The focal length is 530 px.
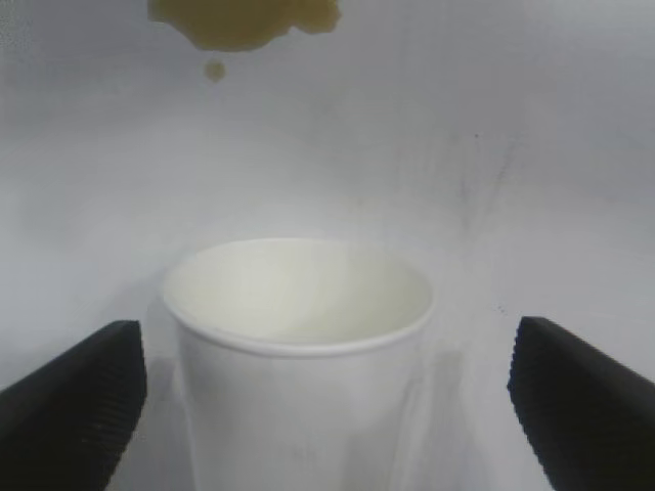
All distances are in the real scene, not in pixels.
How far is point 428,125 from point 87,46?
106mm

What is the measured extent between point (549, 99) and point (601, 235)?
44 millimetres

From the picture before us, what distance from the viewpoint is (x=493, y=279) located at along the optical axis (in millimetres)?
166

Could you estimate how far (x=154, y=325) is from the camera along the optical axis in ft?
0.564

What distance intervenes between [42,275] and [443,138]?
134 mm

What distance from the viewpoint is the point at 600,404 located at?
0.089 meters

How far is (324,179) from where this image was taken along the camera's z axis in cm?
16.4

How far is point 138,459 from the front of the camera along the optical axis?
0.179m

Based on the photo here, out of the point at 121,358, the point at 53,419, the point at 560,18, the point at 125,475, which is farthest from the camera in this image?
the point at 125,475

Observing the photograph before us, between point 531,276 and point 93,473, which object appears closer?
point 93,473

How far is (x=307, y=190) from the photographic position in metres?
0.164

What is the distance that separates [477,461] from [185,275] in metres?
0.112

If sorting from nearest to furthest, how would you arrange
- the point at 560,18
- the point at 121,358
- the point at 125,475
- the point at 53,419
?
the point at 53,419
the point at 121,358
the point at 560,18
the point at 125,475

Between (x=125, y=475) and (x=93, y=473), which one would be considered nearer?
(x=93, y=473)

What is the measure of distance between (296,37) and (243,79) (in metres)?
0.020

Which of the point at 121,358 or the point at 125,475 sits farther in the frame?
the point at 125,475

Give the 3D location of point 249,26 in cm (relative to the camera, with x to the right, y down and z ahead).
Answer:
(-2.5, -6.1, 15.8)

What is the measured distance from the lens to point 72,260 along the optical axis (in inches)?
6.70

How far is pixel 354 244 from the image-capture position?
0.166 m

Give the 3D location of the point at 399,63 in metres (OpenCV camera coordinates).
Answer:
(0.020, -0.050, 0.158)

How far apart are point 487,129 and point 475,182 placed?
16 mm

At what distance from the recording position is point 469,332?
168 millimetres

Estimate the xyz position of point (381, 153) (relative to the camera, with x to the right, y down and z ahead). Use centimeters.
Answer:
(1.4, -2.4, 16.2)
